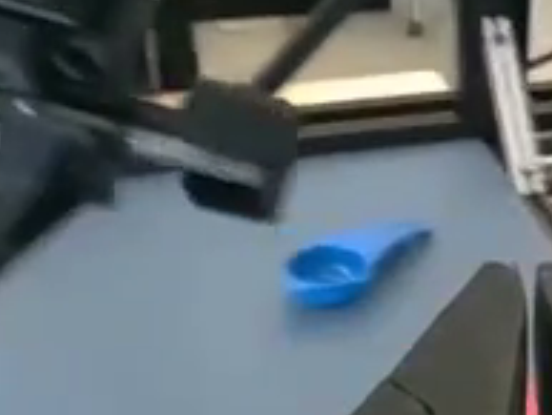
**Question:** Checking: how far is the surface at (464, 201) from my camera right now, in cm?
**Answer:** 70.2 cm.

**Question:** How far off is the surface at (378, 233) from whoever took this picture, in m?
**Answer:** 0.635 m.

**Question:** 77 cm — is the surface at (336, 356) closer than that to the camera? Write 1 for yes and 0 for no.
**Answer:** 1

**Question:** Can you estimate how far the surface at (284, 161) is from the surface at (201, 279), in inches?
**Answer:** 13.5 in.

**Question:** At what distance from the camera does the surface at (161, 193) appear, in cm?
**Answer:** 76.0 cm.

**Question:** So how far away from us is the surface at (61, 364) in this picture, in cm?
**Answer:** 56.9 cm.

